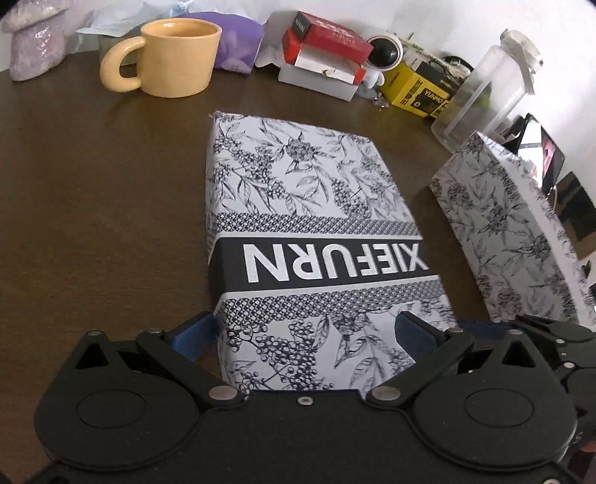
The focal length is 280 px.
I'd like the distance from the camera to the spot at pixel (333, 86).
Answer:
35.3 centimetres
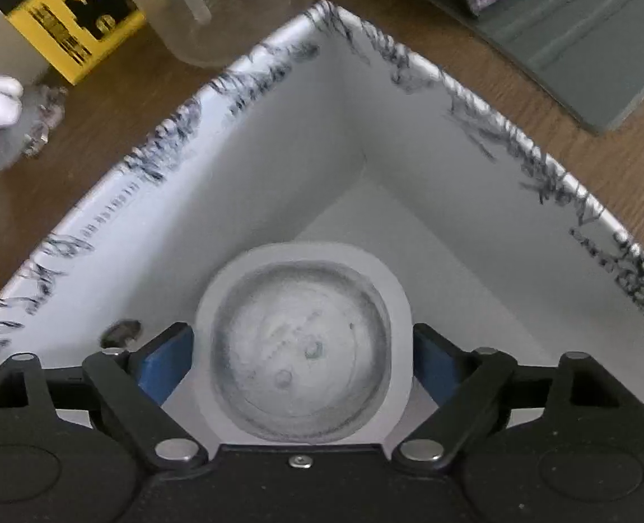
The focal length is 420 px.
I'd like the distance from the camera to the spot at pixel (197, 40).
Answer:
20.2 centimetres
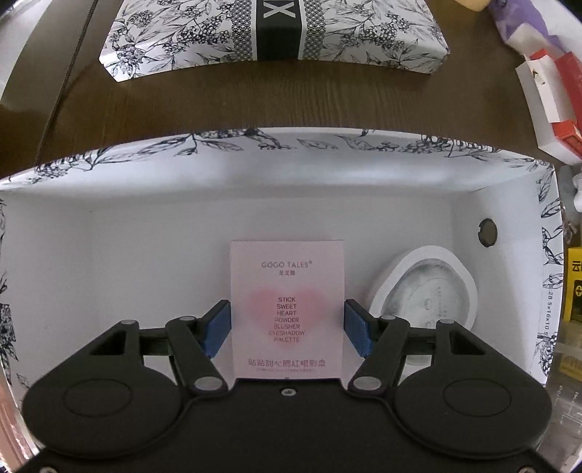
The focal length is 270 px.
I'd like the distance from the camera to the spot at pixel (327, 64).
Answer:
17.9 centimetres
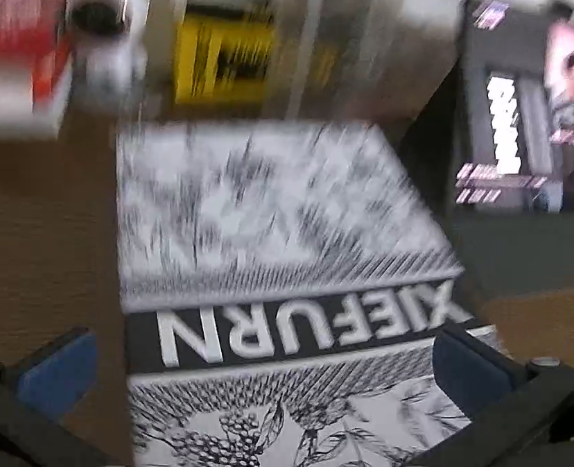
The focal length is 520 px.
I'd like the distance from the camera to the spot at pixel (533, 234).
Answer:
43.6 centimetres
